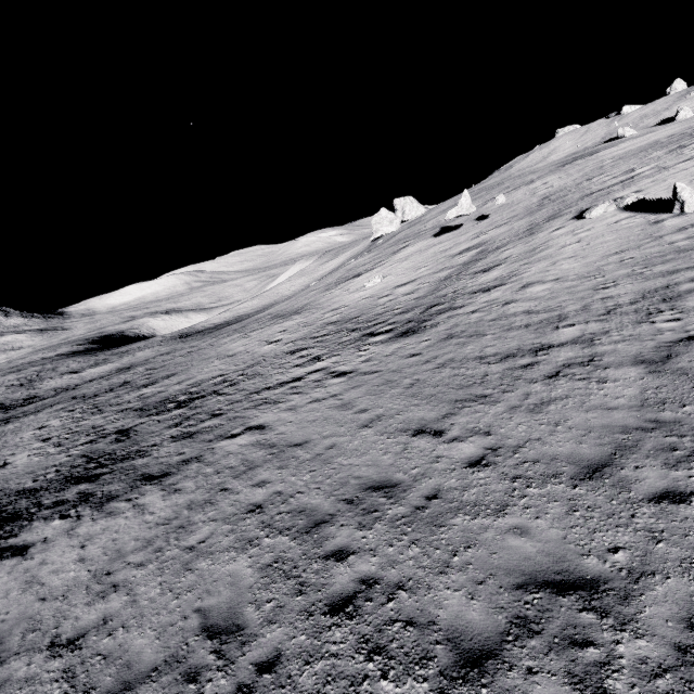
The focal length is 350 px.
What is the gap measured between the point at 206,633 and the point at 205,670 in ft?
2.20

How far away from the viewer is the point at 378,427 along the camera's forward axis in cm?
1095

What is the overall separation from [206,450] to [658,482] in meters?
13.6

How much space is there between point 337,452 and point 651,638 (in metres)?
7.42

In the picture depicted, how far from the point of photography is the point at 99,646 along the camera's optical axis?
266 inches

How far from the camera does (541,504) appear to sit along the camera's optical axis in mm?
6375

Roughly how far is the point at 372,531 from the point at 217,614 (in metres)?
3.29

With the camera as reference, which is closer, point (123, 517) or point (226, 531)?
point (226, 531)

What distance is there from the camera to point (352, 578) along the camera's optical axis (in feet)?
20.7

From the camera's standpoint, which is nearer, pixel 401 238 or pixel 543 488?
pixel 543 488

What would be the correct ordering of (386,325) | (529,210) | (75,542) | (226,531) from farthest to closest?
1. (529,210)
2. (386,325)
3. (75,542)
4. (226,531)

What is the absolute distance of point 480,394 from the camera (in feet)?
34.9

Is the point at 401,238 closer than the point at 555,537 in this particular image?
No

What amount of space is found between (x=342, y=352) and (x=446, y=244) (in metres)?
20.3

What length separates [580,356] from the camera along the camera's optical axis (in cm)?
1044

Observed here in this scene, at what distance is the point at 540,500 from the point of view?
646cm

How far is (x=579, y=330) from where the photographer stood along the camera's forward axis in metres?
11.9

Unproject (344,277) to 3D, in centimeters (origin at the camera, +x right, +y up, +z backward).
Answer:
(-35, 893, -4431)

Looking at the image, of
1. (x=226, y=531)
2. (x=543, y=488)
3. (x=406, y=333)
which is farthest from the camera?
(x=406, y=333)

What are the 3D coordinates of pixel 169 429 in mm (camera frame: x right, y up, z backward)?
(-8997, -4210, -17609)

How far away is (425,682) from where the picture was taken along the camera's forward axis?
451cm

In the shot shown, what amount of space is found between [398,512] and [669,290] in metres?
12.1

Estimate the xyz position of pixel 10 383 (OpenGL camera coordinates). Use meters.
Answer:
(-64.28, -6.94, -66.25)
